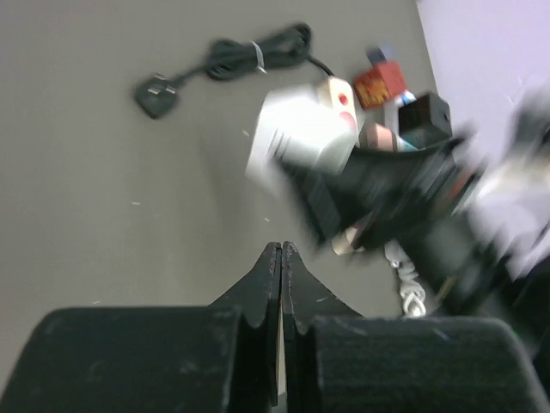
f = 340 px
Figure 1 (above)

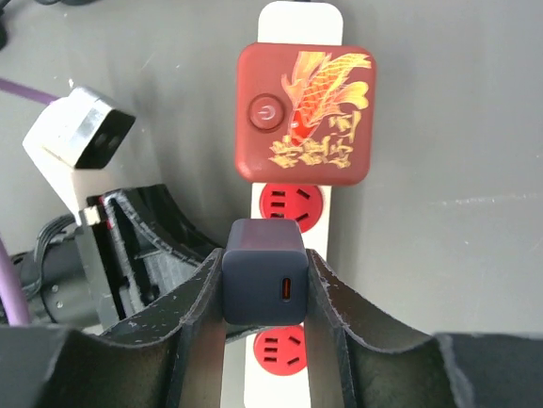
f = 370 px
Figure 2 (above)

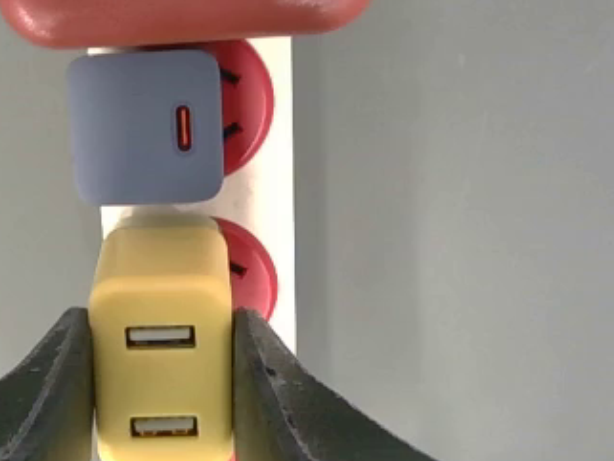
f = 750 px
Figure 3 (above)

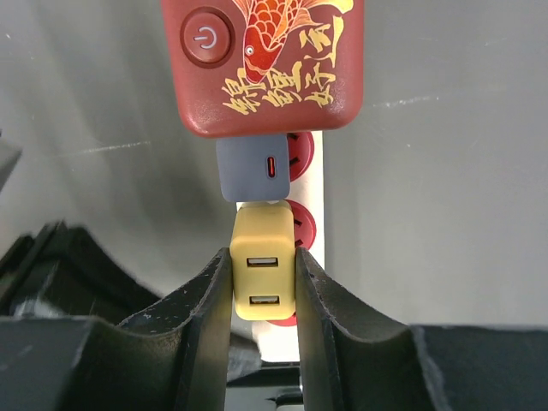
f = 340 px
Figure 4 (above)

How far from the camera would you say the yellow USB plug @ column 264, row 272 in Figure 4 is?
5.2in
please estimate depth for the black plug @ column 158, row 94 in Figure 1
12.8in
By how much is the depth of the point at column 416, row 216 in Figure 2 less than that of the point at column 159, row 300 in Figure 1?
3.3in
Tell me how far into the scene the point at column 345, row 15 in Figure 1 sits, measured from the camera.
22.8in
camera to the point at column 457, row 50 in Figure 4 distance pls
6.6in
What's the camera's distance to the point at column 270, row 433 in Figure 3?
3.5in
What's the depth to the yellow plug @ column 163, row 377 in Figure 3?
5.1in
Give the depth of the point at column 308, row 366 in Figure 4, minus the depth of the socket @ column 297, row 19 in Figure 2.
-4.5in
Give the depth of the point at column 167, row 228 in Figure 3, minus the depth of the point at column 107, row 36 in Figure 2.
-5.4in
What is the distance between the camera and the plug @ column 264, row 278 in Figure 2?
4.3in
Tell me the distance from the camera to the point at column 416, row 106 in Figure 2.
8.6in
